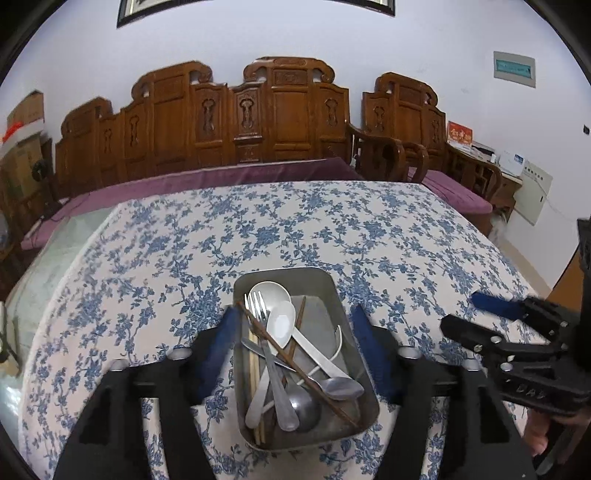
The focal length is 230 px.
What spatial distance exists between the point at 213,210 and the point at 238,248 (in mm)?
172

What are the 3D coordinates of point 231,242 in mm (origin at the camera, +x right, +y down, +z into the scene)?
(-122, -17, 423)

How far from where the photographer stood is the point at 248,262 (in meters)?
0.380

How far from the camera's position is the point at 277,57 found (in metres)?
0.942

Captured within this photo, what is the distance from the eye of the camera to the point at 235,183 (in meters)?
0.937

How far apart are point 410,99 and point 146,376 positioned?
5.683ft

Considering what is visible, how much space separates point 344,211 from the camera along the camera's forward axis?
20.94 inches

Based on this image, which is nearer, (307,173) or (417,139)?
(307,173)

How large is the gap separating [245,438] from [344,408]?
0.114 m

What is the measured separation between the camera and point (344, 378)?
0.680 ft

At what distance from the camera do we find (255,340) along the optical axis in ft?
0.849

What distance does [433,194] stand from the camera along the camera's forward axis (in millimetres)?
678

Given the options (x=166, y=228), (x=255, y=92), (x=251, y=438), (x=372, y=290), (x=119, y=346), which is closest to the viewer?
(x=251, y=438)

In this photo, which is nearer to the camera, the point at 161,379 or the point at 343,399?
the point at 161,379

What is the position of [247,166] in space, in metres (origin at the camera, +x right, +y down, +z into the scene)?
(-0.251, -0.444, 1.113)

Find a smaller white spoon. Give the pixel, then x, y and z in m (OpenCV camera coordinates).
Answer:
(283,323), at (-0.014, 0.085, 0.259)

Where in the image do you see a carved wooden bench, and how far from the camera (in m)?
(240, 118), 1.084 m

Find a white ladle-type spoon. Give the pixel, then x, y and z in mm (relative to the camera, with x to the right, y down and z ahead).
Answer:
(270, 295), at (-32, 58, 289)

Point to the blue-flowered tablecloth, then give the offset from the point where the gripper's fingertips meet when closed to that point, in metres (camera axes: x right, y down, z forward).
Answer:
[259, 229], offset (-0.073, -0.079, 0.328)

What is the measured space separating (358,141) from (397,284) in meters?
1.006

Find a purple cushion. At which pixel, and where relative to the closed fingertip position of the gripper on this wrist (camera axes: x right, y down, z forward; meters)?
(207, 181), offset (-0.410, -0.361, 0.842)

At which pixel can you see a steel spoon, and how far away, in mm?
(338, 386), 199 mm

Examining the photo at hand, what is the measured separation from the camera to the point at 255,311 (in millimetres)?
283
